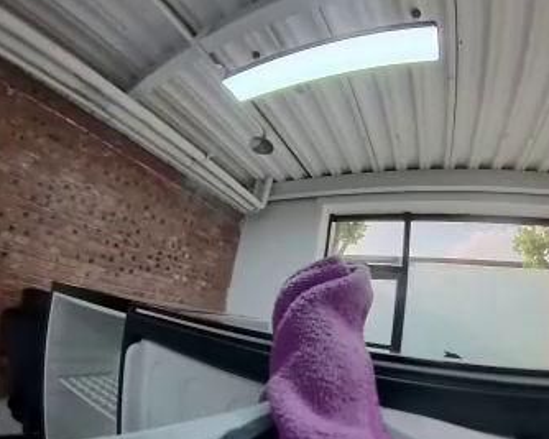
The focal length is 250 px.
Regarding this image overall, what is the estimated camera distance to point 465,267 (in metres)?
1.930

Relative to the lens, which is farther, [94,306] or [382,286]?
[382,286]

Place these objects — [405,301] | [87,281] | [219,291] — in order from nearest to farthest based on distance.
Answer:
1. [87,281]
2. [405,301]
3. [219,291]

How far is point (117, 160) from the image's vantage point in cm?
193.4

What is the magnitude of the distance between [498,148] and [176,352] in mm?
2475

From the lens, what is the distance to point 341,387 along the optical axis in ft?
0.229

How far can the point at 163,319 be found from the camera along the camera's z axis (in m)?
0.209

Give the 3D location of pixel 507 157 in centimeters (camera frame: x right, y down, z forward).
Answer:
(192.1, -66.5, 162.1)

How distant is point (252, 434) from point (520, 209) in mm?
2848

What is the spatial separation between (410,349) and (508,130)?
207.6cm

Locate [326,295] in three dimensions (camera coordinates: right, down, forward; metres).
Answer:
(0.022, 0.032, 0.100)

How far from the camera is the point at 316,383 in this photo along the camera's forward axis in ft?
0.242

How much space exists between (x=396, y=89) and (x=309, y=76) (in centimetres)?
70.6

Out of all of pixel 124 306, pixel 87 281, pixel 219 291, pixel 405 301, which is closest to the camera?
pixel 124 306

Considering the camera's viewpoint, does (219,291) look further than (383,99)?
Yes

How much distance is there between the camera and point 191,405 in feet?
0.536

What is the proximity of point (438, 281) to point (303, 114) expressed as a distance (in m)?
1.936

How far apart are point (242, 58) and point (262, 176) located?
4.827 ft

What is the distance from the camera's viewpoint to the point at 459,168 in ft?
6.460

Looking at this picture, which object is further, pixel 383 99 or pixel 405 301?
pixel 405 301

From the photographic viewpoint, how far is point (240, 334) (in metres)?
0.159

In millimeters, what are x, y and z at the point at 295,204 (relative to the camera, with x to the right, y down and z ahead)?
(230, -172, 2871)

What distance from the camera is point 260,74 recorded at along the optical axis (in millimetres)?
1292
